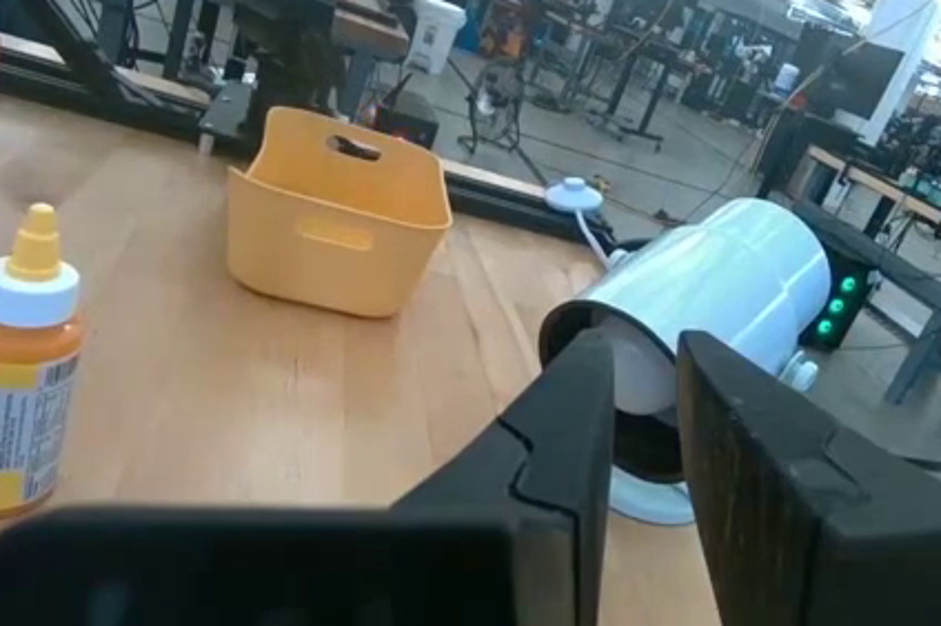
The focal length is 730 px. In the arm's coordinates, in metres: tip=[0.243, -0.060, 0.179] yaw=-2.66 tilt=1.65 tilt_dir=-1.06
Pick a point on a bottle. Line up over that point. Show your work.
Bottle: at (23, 327)
Going straight down, the gripper lands: below the picture
Offset right in the picture: about -0.160 m
Offset up in the picture: about 0.119 m
Picture right, in the arm's axes = (cos(yaw), sin(yaw)) = (cos(-2.66), sin(-2.66)) = (-0.886, -0.463)
Picture up, in the arm's axes = (-sin(yaw), cos(yaw)) = (0.463, -0.886)
Move = offset right * picture right + offset up * picture up = -0.160 * (-0.886, -0.463) + 0.119 * (0.463, -0.886) = (0.197, -0.031) m
New position = tip + move = (0.243, -0.060) + (0.197, -0.031) = (0.440, -0.091) m
Distance to move = sqrt(0.197^2 + (-0.031)^2) = 0.199 m
Lined up before moving (within 0.02 m)? 0.199 >= 0.02, so no
